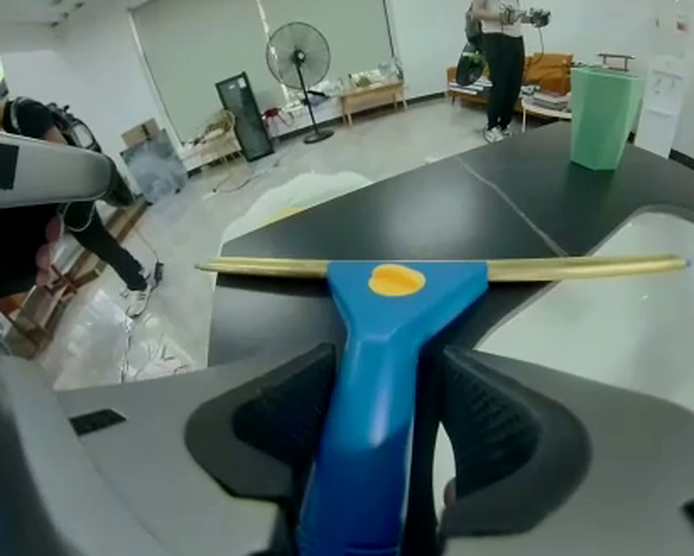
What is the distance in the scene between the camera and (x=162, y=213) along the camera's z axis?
2804 millimetres

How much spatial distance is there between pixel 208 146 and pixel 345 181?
3.132m

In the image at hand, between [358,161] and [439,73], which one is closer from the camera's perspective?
[358,161]

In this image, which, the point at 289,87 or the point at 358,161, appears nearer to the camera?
the point at 358,161

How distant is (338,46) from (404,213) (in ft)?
13.742

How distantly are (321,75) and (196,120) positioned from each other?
2029 mm

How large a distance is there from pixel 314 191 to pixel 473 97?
2.939 m

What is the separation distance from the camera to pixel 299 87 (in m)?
2.686

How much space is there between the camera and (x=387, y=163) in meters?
2.094

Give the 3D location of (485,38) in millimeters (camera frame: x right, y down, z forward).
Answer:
(990, -1755, 1189)

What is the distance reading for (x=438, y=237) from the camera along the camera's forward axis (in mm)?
193

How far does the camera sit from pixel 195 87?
281.8cm

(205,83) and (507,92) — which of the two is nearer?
(507,92)

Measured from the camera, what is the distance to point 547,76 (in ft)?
4.646

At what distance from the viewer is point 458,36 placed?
271.5cm

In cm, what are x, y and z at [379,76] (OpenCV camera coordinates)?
(40.7, -305.9, 313.8)

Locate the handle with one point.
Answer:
(382, 343)

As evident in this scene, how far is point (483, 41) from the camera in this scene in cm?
122.3
